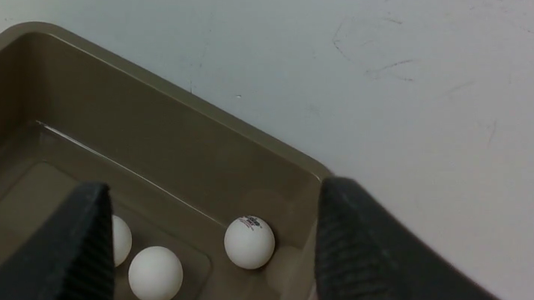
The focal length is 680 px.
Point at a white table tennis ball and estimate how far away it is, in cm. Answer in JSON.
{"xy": [248, 240], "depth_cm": 52.7}
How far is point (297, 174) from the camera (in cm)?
52.3
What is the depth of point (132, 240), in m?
0.544
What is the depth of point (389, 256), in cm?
8.7
